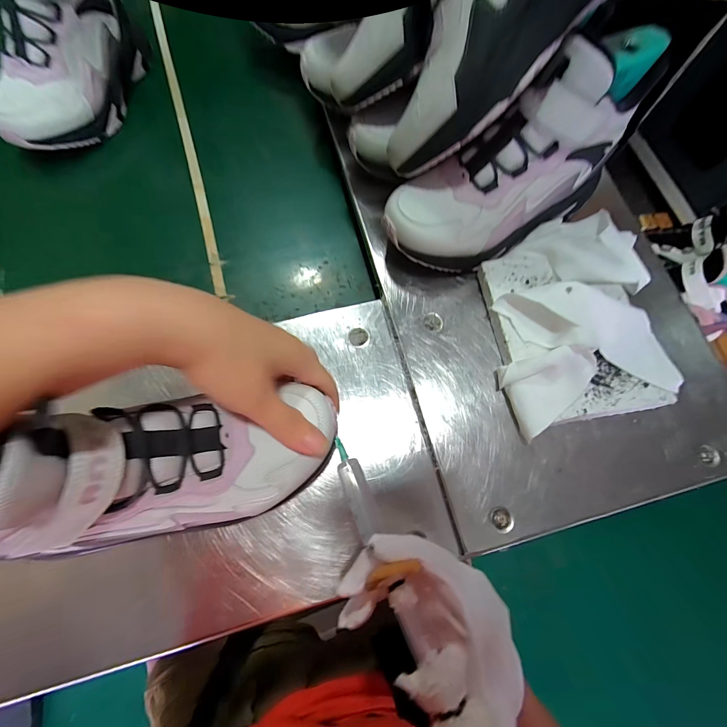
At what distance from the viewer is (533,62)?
22.5cm

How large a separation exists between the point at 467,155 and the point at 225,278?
0.877ft

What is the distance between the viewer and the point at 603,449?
0.296 meters

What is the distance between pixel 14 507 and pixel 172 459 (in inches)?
2.68

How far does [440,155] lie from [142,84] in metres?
0.453

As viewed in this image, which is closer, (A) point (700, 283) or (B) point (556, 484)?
(B) point (556, 484)

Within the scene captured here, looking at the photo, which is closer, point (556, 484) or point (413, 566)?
point (413, 566)

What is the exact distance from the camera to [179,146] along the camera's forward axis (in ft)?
1.406

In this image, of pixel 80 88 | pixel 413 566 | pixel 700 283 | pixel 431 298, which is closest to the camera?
pixel 413 566

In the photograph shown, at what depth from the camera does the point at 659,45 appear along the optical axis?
0.252m

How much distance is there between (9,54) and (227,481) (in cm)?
51.9

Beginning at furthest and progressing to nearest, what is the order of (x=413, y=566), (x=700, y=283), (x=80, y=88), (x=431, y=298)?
(x=700, y=283) → (x=80, y=88) → (x=431, y=298) → (x=413, y=566)

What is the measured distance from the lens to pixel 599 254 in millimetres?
317

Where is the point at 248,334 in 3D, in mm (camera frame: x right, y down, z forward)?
(-64, -16, 191)

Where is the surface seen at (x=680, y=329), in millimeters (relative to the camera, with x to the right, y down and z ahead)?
(315, -33, 340)

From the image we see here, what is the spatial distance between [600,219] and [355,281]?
260mm

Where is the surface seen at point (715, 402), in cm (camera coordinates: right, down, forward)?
(32.6, 3.6, 31.7)

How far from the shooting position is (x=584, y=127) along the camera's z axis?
0.867ft

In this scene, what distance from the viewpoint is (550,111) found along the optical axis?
0.254 metres

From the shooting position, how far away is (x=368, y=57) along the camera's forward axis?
0.293m

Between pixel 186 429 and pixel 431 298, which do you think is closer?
pixel 186 429

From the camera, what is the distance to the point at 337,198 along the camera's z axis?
0.410 meters

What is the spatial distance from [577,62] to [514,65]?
0.143ft
